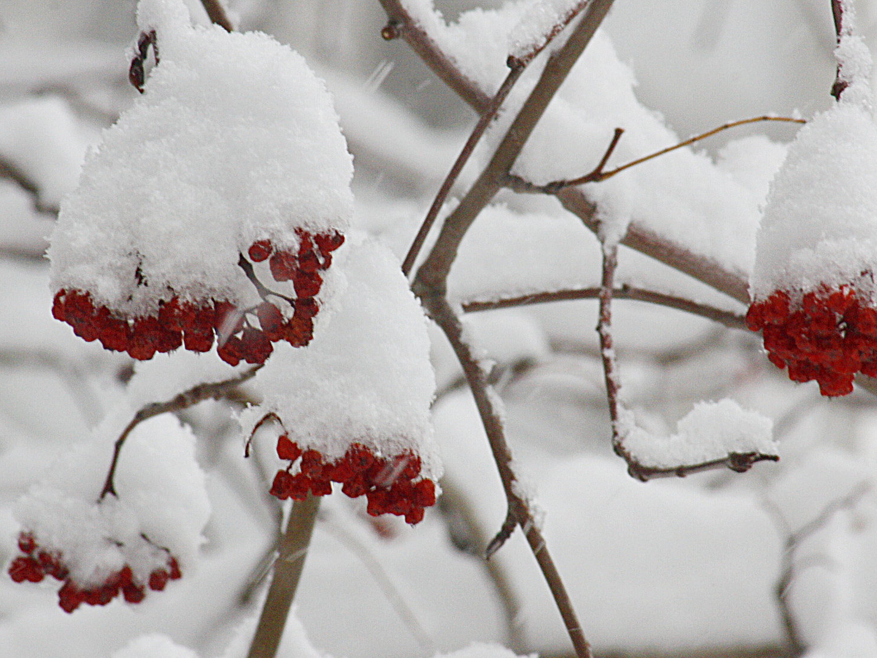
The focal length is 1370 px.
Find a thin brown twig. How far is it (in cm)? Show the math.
Position in the image: (636, 161)
Endpoints: (514, 188), (802, 120)
Span in pixels = √((802 − 514)² + (188 − 120)²) = 296 px
Physical span ≈ 11.7 cm
Depth = focal length × physical span / span in pixels = 1370 × 11.7 / 296 = 54.2 cm
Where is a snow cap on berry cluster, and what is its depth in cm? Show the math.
Position in the image: (203, 176)
Endpoints: (54, 290), (317, 78)
Span in pixels = √((317 − 54)² + (290 − 78)²) = 338 px
Physical span ≈ 11.1 cm
Depth = focal length × physical span / span in pixels = 1370 × 11.1 / 338 = 45.0 cm
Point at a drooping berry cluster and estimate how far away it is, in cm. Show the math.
Position in the image: (218, 315)
Endpoints: (76, 334), (320, 288)
Span in pixels = √((320 − 76)² + (334 − 288)²) = 248 px
Physical span ≈ 8.2 cm
Depth = focal length × physical span / span in pixels = 1370 × 8.2 / 248 = 45.3 cm
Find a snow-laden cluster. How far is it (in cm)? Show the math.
Position in the image: (834, 256)
Endpoints: (829, 395), (841, 100)
Span in pixels = √((841 − 829)² + (395 − 100)²) = 295 px
Physical span ≈ 10.2 cm
Depth = focal length × physical span / span in pixels = 1370 × 10.2 / 295 = 47.4 cm
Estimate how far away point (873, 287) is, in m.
0.47
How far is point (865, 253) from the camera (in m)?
0.47
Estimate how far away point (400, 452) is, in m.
0.48
